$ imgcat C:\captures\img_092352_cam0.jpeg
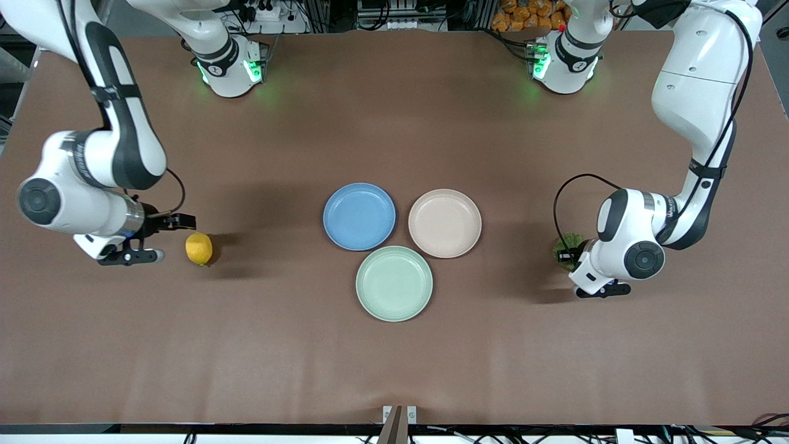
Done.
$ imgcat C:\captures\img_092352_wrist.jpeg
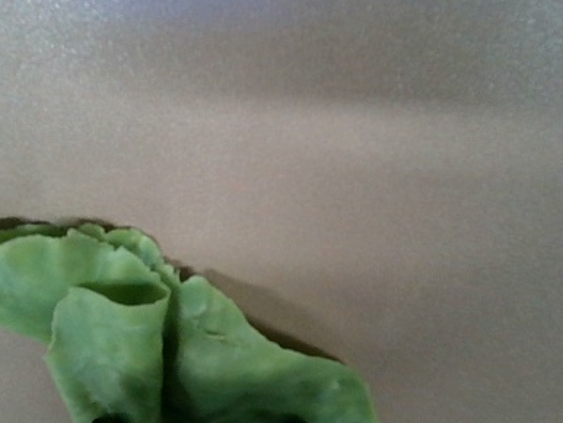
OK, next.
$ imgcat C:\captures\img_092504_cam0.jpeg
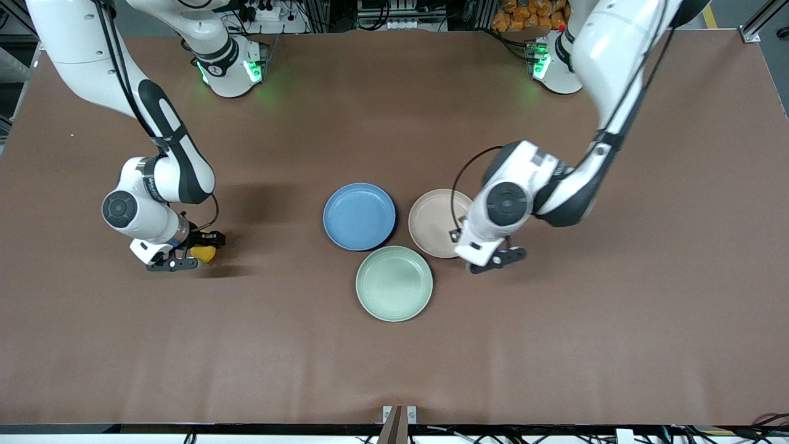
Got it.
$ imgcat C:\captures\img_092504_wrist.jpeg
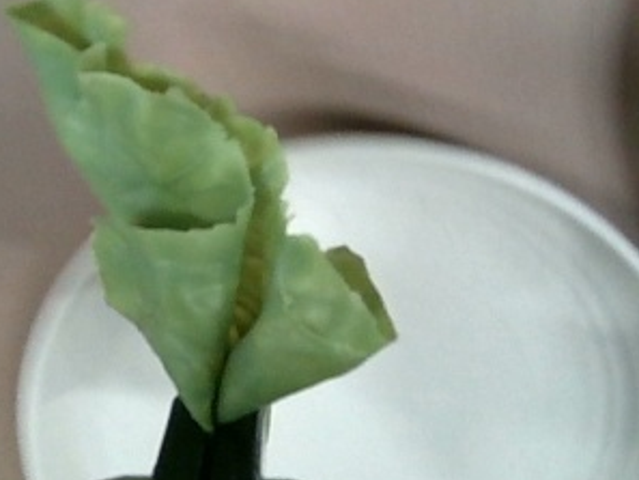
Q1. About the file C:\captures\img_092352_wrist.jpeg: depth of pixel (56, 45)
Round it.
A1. 5 inches

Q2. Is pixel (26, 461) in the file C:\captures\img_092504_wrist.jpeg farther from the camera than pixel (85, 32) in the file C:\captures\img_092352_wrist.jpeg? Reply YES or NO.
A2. YES

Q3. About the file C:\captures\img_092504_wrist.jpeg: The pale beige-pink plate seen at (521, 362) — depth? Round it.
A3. 10 inches

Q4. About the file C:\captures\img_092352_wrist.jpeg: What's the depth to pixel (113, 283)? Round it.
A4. 5 inches

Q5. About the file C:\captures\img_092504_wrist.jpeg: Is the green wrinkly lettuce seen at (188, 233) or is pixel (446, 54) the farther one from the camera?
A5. Pixel (446, 54)

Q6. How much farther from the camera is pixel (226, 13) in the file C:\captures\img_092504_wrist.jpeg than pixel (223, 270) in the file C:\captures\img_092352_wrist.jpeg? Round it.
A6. 3 inches

